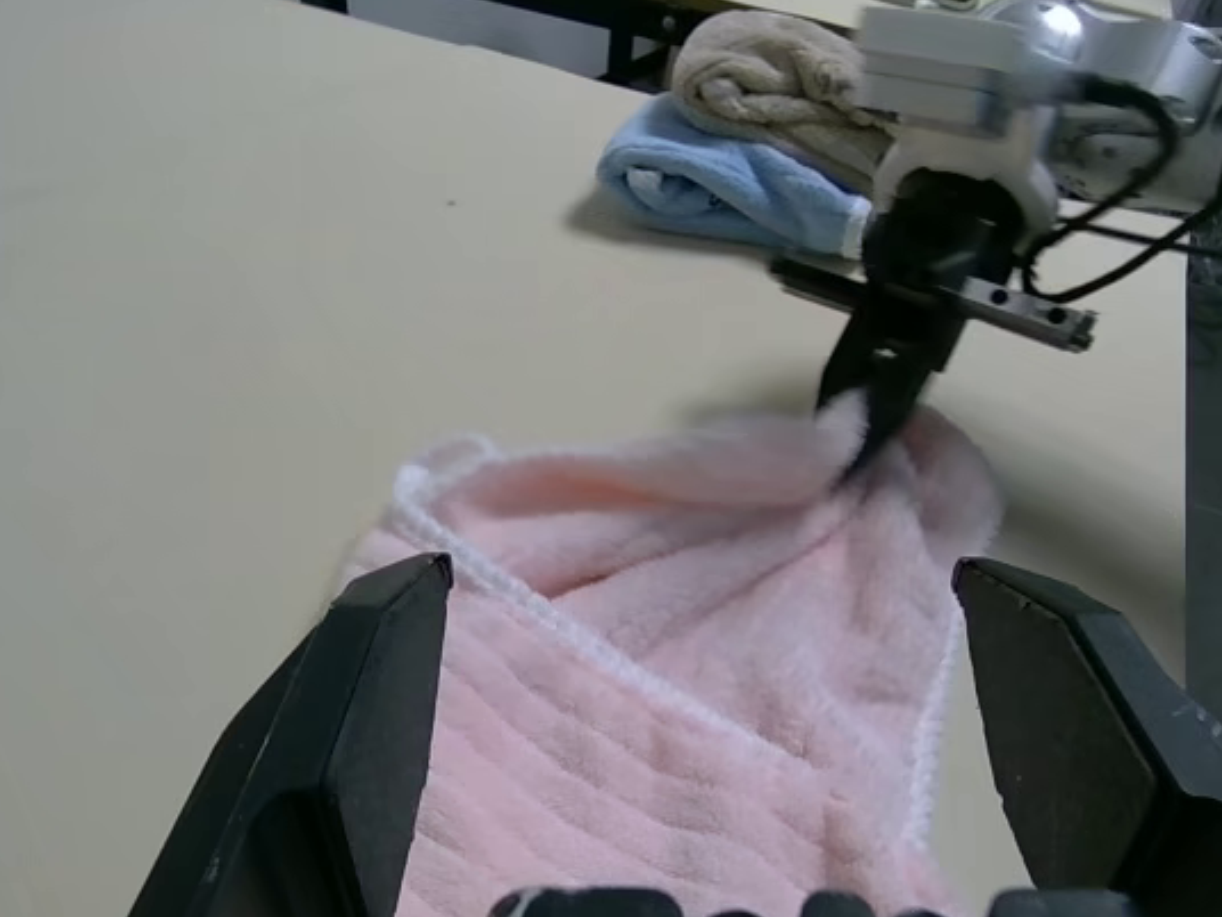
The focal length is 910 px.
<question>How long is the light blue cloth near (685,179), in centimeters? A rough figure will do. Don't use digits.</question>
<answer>fifteen centimetres</answer>
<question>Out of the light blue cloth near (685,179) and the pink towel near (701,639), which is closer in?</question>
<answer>the pink towel</answer>
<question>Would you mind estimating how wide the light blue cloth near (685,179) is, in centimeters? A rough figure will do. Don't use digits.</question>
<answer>six centimetres</answer>
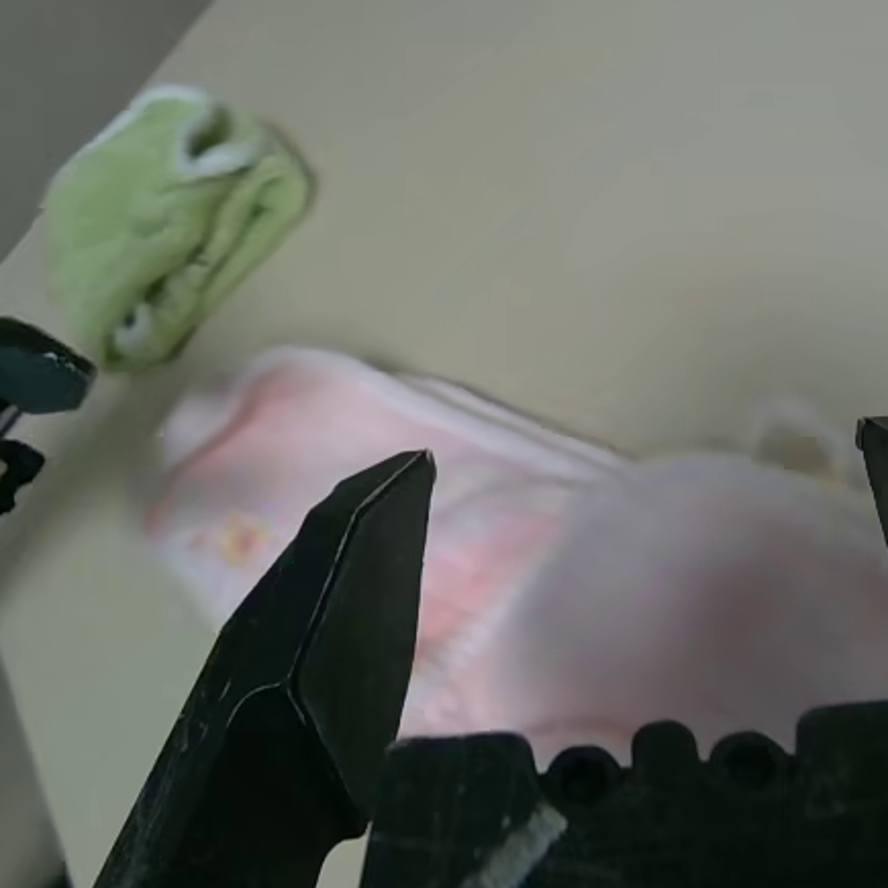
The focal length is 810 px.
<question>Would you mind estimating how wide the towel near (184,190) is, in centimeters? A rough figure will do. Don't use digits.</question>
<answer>fourteen centimetres</answer>
